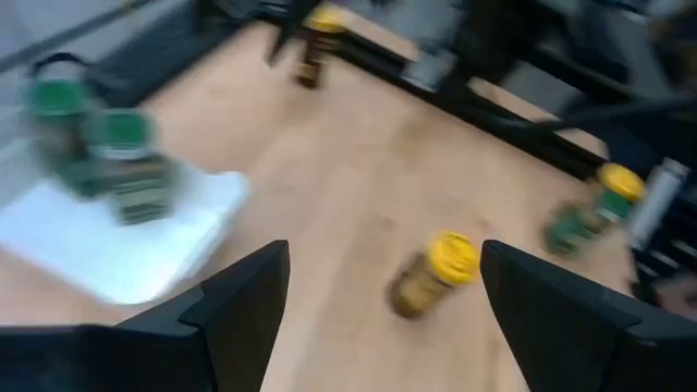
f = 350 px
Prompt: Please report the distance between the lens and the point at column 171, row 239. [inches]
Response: 13.4 in.

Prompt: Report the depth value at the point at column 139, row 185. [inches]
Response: 11.6 in.

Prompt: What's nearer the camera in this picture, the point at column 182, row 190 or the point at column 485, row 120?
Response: The point at column 182, row 190.

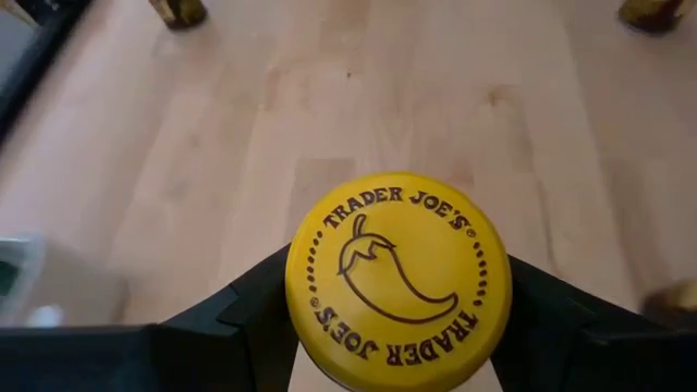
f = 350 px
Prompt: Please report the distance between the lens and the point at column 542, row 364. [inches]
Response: 2.7 in.

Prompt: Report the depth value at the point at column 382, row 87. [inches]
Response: 12.6 in.

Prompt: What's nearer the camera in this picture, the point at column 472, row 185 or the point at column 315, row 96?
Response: The point at column 472, row 185.

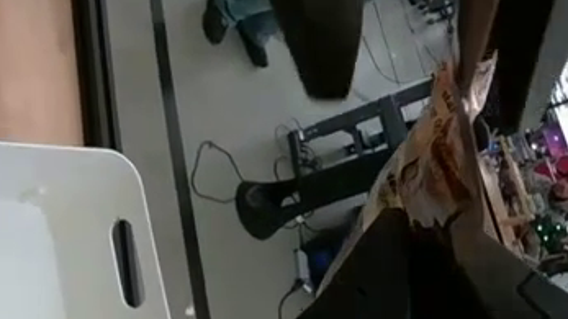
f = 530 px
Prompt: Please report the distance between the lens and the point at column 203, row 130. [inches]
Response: 82.2 in.

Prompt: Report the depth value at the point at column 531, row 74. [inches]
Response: 3.3 in.

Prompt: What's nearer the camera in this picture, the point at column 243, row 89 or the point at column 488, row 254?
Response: The point at column 488, row 254.

